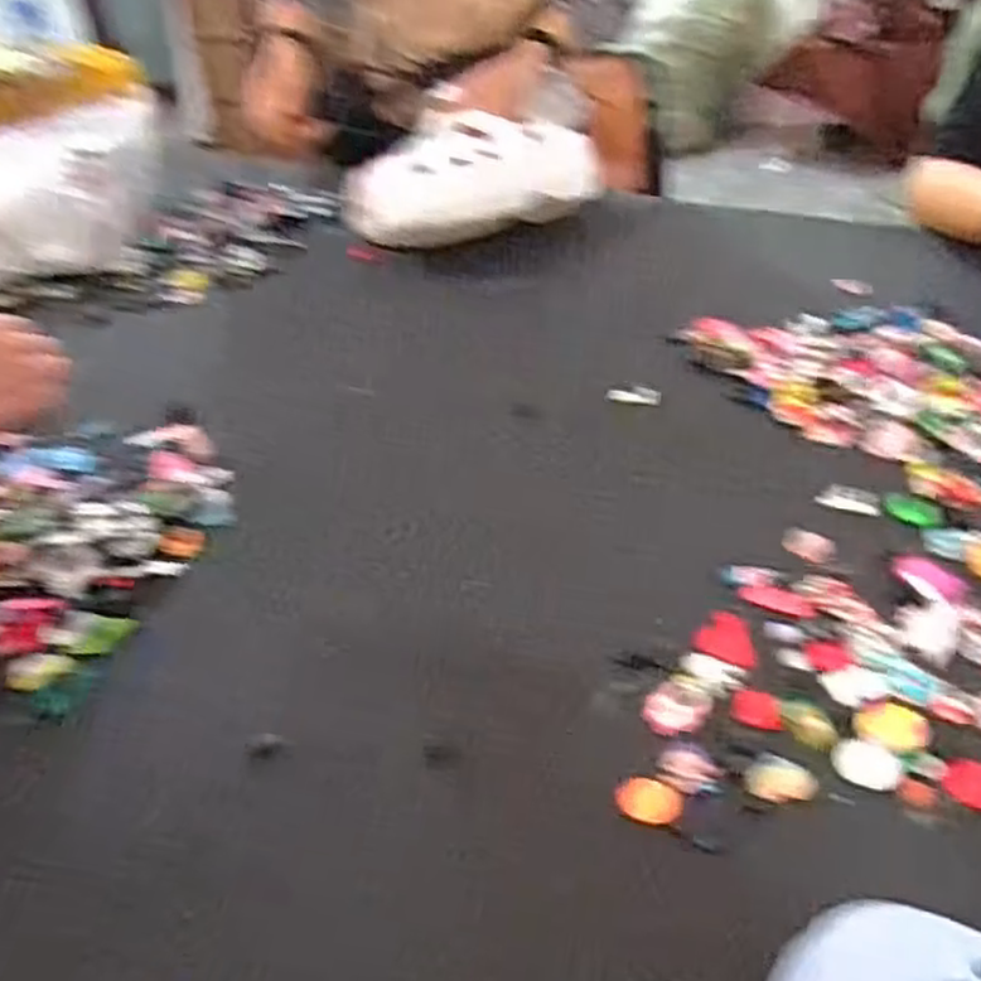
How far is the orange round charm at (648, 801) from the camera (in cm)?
43.6
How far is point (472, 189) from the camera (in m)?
0.92
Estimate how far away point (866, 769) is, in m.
0.44
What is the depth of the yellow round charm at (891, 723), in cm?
45.8
